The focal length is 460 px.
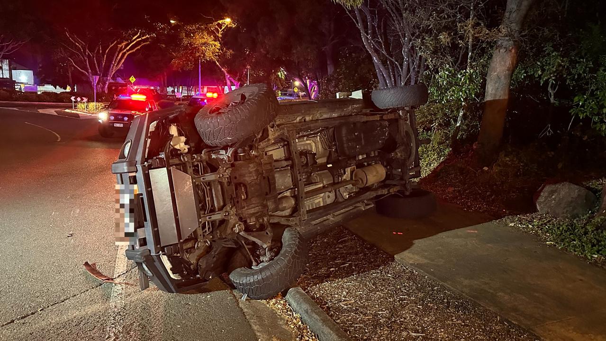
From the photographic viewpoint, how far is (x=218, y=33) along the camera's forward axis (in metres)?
35.4

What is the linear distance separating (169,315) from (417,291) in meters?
2.38

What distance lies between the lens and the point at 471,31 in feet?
29.6

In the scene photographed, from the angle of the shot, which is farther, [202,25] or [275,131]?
[202,25]

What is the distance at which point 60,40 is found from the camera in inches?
1527

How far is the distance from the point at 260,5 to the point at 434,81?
12.5 metres

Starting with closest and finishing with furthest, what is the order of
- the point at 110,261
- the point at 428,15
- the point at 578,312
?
1. the point at 578,312
2. the point at 110,261
3. the point at 428,15

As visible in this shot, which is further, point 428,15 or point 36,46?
point 36,46

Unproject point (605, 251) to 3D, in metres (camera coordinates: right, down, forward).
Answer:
(3.50, 0.94, 5.30)

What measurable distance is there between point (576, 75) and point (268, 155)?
6764mm

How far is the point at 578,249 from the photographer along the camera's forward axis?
215 inches

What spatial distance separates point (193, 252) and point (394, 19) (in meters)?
10.1

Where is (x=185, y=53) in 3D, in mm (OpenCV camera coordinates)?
(-9591, -9572, 37562)

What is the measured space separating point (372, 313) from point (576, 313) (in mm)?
1801

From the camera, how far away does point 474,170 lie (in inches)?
345

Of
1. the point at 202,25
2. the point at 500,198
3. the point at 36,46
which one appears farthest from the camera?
the point at 36,46

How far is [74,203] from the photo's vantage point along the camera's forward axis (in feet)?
26.0

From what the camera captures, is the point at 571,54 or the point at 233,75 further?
the point at 233,75

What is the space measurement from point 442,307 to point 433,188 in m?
4.82

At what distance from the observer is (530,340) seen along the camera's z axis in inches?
144

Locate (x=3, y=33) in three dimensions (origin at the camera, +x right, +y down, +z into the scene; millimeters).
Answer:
(-25255, -11529, 38656)

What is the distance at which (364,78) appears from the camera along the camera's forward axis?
17.9 metres

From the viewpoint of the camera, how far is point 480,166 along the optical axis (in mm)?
8766
